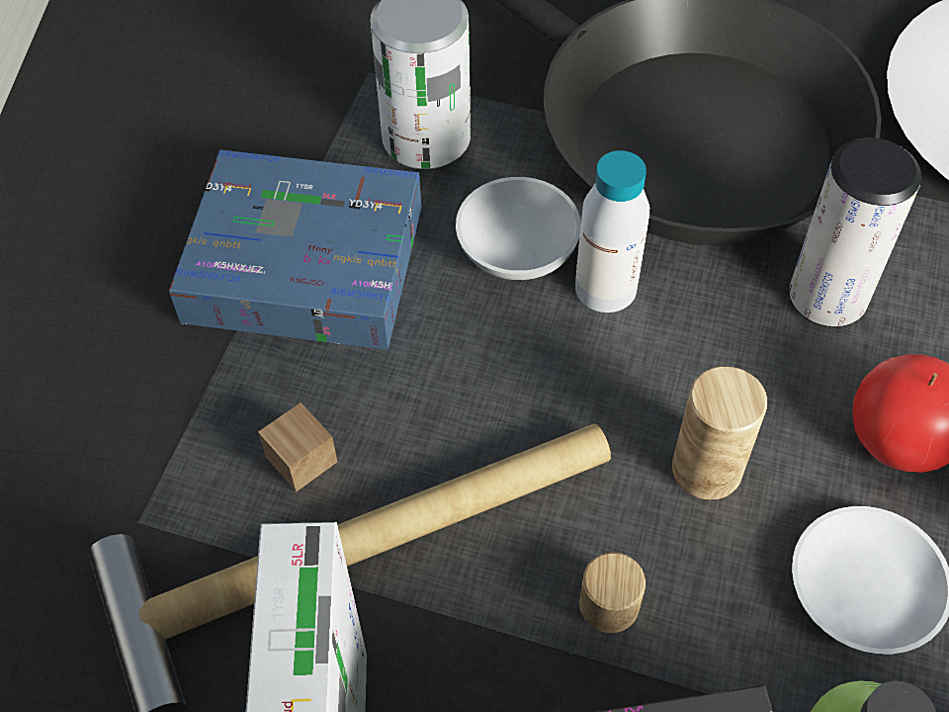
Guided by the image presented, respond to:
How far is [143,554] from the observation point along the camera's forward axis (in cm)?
76.2

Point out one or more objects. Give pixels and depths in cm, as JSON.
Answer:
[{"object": "cylinder", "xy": [612, 592], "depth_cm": 70.6}, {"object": "bottle", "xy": [613, 233], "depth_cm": 78.6}]

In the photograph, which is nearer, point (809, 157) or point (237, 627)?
point (237, 627)

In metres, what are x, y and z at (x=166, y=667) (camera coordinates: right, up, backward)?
(-0.171, -0.173, -0.700)

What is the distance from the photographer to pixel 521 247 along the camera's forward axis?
2.896ft

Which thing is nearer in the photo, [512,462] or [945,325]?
[512,462]

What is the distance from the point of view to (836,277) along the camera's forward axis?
80.1cm

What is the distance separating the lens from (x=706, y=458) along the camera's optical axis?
2.418 feet

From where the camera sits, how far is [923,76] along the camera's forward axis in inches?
37.82

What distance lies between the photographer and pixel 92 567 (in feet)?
2.432

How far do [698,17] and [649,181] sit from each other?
0.155 m

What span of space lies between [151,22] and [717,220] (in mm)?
483

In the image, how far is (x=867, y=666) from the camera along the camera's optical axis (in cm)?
71.9

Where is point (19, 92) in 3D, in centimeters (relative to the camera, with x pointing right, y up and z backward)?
(-35.3, 20.4, -97.7)

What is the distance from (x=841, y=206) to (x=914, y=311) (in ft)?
0.464

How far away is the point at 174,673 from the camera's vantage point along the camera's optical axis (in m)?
0.704

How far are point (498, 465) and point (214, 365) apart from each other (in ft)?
0.688
